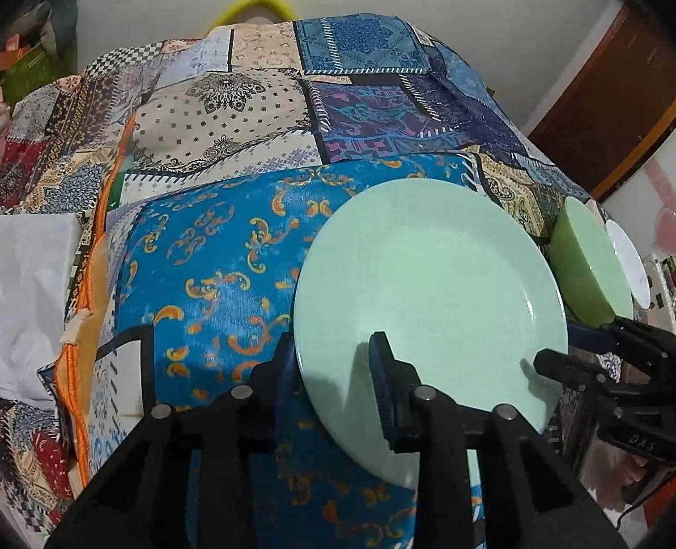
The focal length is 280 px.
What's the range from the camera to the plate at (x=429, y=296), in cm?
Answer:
14.8 cm
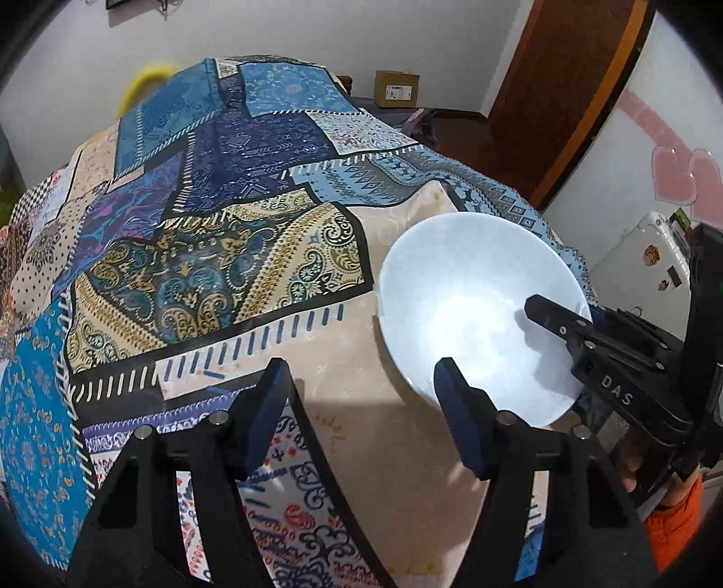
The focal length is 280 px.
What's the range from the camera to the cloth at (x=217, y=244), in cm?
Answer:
16.8 cm
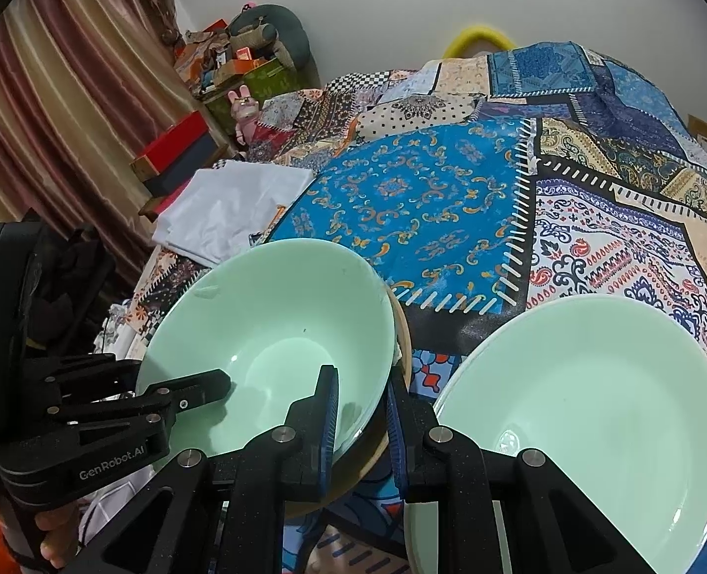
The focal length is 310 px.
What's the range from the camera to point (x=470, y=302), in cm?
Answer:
18.2 cm
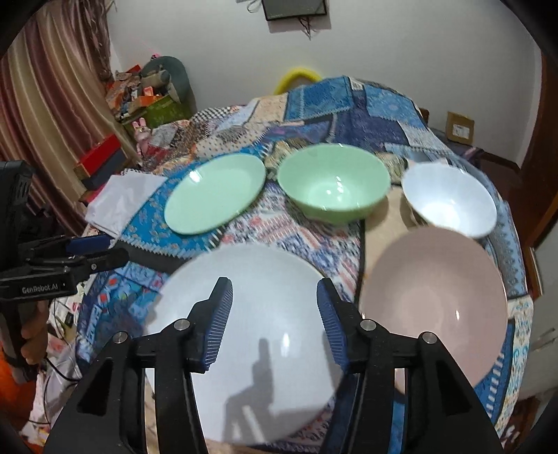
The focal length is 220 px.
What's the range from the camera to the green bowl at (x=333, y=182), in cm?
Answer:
31.2 cm
